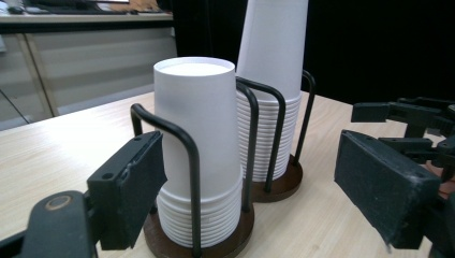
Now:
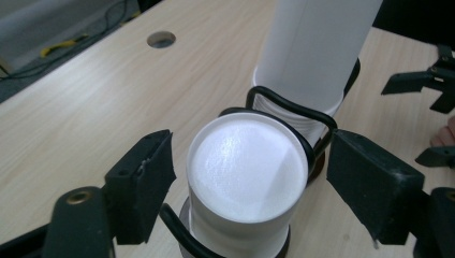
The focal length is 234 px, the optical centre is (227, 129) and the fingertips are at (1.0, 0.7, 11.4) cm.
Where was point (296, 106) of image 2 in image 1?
[257, 84]
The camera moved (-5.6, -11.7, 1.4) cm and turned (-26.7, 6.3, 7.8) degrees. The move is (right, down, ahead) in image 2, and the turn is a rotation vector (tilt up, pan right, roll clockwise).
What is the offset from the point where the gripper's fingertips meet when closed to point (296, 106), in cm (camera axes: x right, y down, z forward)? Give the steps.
Same point in image 1: (257, 84)
Lens distortion: small
With the camera's turn undone = (257, 84) rotated by (26.7, -6.3, -7.8) degrees = (218, -53)
Parallax in y = -53 - 106 = -159 px
Pixels from centre = -53 - 129 = -182 px
Depth = (focal length · move down - pixels from centre · move ahead) / parallax = (234 · (-11.7) - (-182) · 1.4) / (-159) = (-2737.8 - (-254.8)) / (-159) = -2483 / (-159) = 15.6 cm
Right of the camera = (x - centre x) · depth / focal length = (296 - 227) · 15.6 / 234 = 4.6 cm
Down from the camera = (y - centre y) · depth / focal length = (106 - 129) · 15.6 / 234 = -1.5 cm
From the fingertips = (right, down, depth) - fingertips = (4.6, -1.5, 15.6) - (1.0, 0.7, 11.4) = (3.6, -2.2, 4.2) cm
Is that point where the fingertips would close? no
